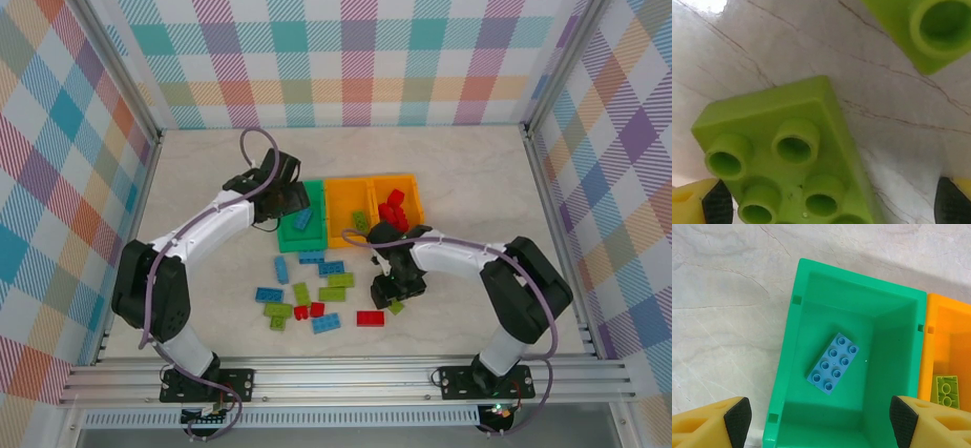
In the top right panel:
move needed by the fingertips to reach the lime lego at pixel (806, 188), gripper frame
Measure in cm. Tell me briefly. Should be 0.6 cm to the left, 1.6 cm up and 1.3 cm back.
